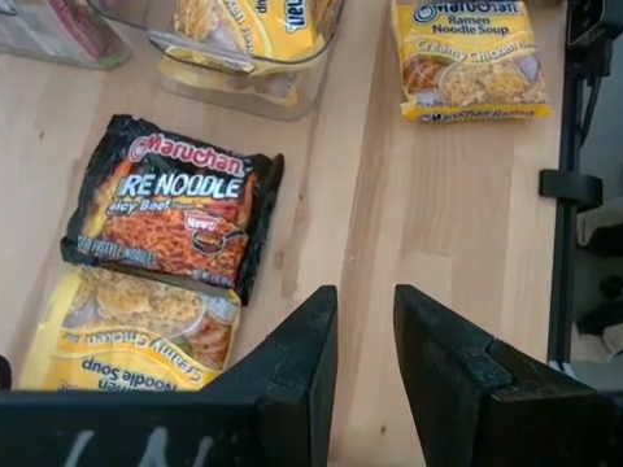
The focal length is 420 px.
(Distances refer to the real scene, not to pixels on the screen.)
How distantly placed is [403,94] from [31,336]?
1.213 ft

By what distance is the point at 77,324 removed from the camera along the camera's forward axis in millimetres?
311

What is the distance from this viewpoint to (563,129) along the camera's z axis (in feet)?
1.255

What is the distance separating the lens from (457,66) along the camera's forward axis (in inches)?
13.85

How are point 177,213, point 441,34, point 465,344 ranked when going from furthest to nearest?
point 441,34, point 177,213, point 465,344

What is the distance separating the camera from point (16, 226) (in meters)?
0.349

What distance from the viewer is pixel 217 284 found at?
12.52 inches

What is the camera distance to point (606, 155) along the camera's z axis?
1.254 m

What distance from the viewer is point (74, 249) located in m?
0.325

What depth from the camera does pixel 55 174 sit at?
35.9 centimetres

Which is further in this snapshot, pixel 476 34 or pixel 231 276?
pixel 476 34

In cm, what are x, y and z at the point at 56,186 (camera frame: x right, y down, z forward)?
(-21.1, -3.9, 35.7)

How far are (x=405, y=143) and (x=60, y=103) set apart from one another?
303 millimetres

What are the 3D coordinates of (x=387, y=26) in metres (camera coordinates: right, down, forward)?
(0.073, -0.197, 0.397)

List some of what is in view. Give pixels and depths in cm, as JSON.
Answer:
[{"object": "yellow packet", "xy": [134, 344], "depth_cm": 30.4}, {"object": "dark packet", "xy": [171, 206], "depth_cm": 32.3}]

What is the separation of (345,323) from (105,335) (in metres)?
0.179

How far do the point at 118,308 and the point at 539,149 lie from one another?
1.247 feet

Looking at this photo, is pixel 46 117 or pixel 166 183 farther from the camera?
pixel 46 117
